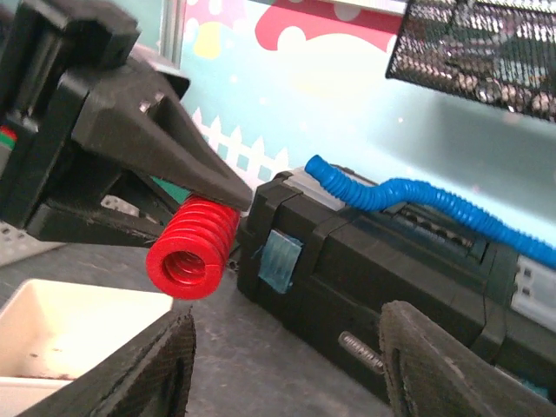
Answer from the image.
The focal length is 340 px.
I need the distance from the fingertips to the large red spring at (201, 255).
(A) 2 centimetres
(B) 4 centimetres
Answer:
(B) 4 centimetres
